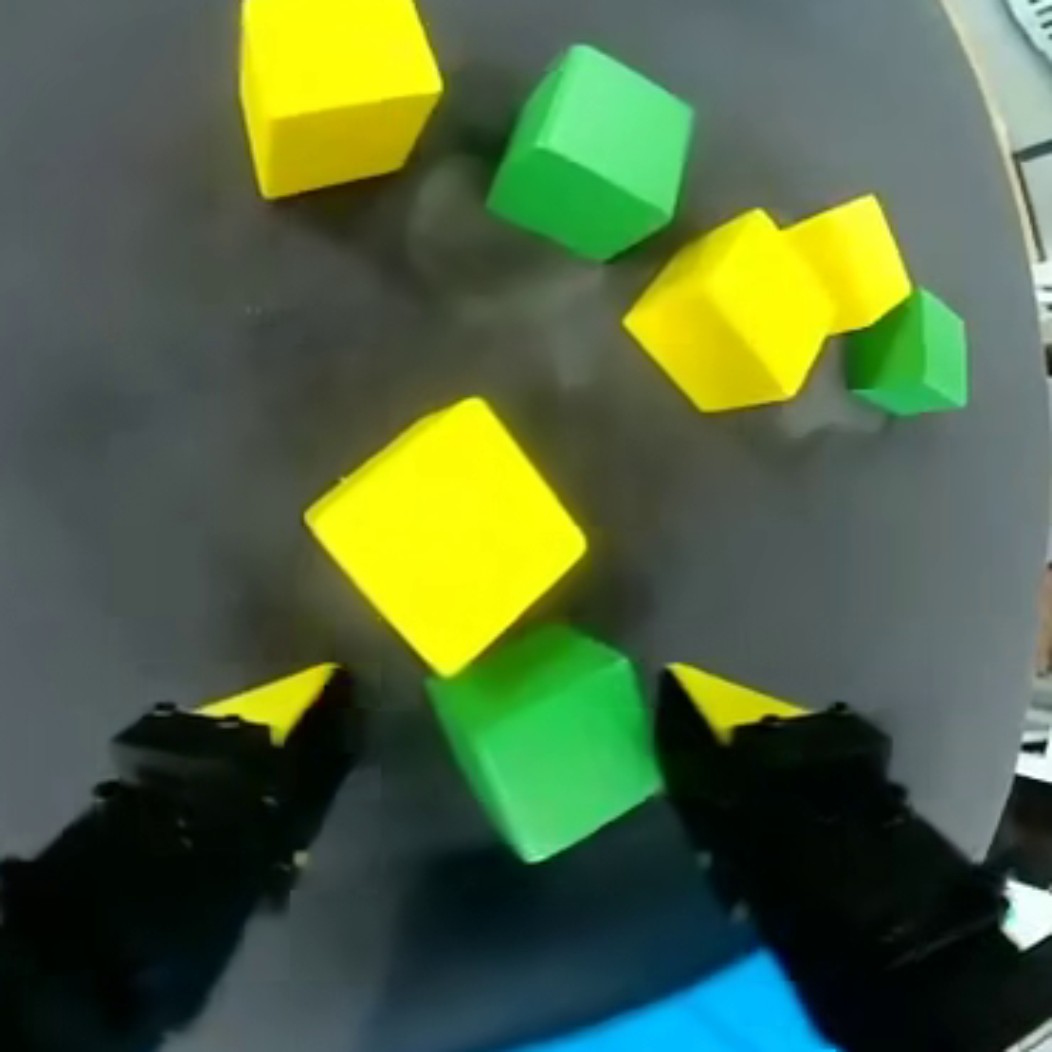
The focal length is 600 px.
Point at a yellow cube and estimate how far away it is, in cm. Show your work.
Position in the image: (453, 535)
Endpoints: (385, 450), (516, 615)
Apparent span = sqrt((516 - 385)^2 + (615 - 450)^2) = 211 px
Real span ≈ 2.9 cm
Distance = focal length * real span / apparent span = 600 * 2.9 / 211 = 8.2 cm
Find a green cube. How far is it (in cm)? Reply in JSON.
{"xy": [592, 169], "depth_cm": 9.6}
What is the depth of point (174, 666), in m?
0.090
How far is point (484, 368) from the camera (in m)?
0.114
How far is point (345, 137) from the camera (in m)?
0.089
